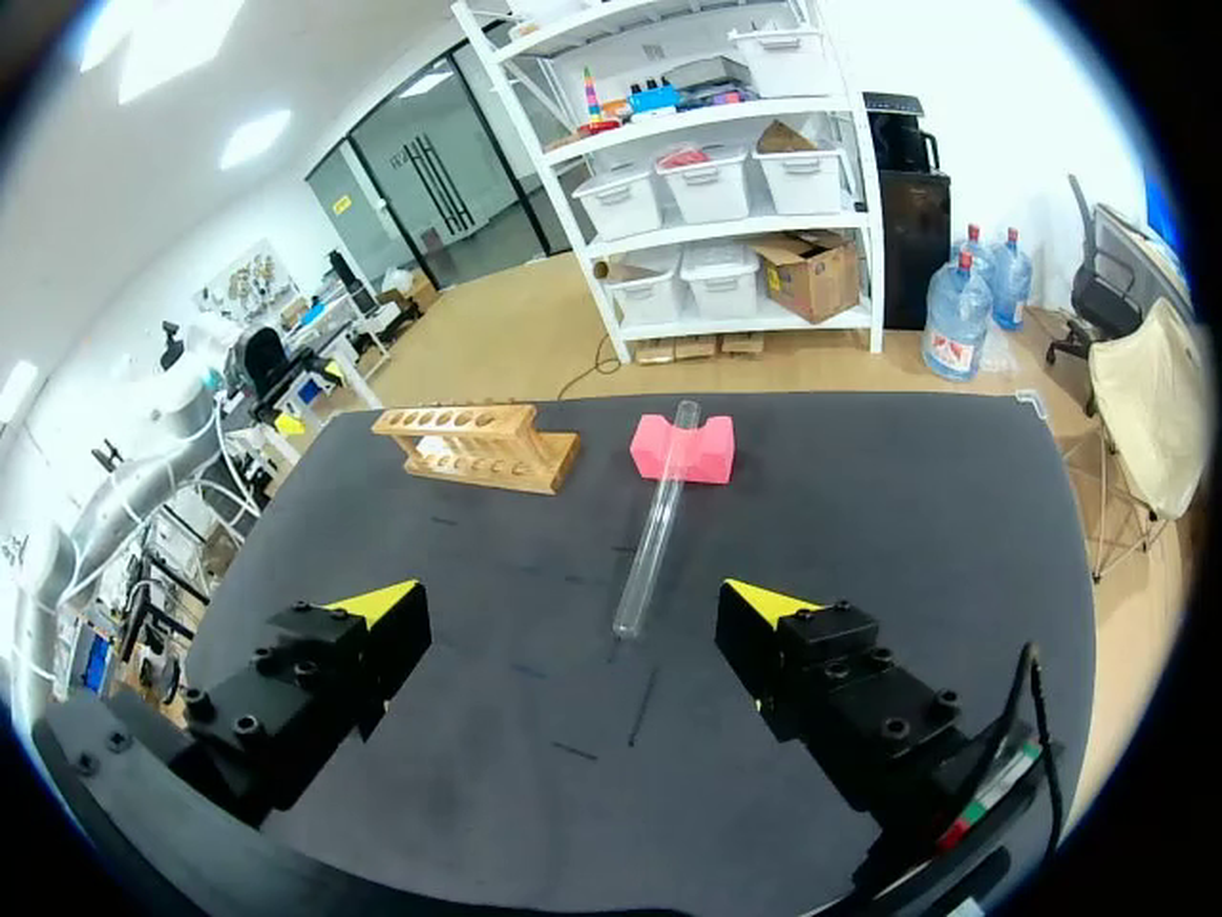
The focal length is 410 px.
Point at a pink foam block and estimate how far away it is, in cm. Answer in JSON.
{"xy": [711, 449], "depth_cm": 30.3}
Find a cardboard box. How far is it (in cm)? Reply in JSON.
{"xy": [812, 277], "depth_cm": 117.0}
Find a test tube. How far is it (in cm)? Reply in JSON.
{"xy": [642, 577], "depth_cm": 27.6}
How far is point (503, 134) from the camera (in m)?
2.623
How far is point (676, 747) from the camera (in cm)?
19.7
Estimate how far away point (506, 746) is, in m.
0.229
